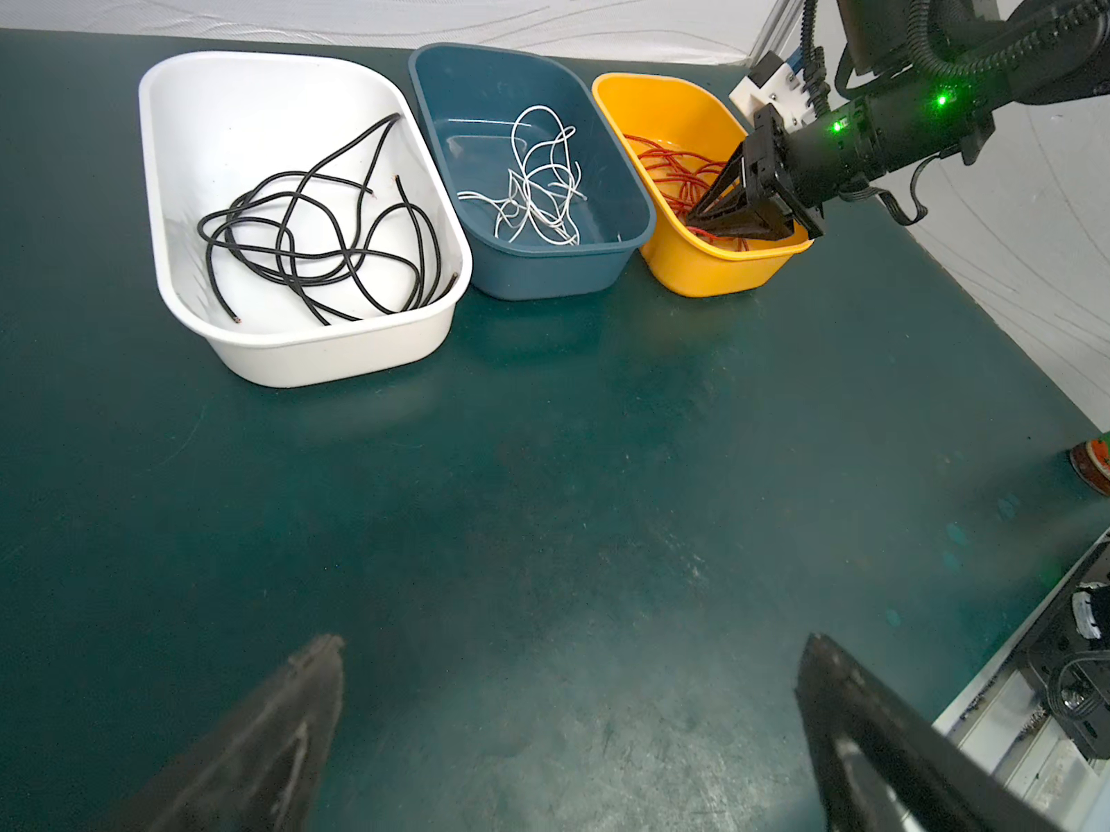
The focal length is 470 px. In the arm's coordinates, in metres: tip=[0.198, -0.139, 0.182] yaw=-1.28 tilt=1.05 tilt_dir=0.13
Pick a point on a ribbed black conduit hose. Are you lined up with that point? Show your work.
Ribbed black conduit hose: pixel (1044, 39)
Going straight down, the gripper lands at: (471, 699)
Error right in the picture: about 0.245 m
Error up in the picture: about 0.266 m
Picture right, in the arm's axes = (cos(yaw), sin(yaw)) = (cos(-1.28), sin(-1.28)) = (0.287, -0.958)
Picture up, in the arm's axes = (-sin(yaw), cos(yaw)) = (0.958, 0.287)
Move = error right * picture right + error up * picture up = 0.245 * (0.287, -0.958) + 0.266 * (0.958, 0.287) = (0.325, -0.158) m
Target = tip + move = (0.198, -0.139) + (0.325, -0.158) = (0.523, -0.297) m
Distance to move = sqrt(0.325^2 + (-0.158)^2) = 0.361 m
Lined up (within 0.02 m)? 0.361 >= 0.02, so no
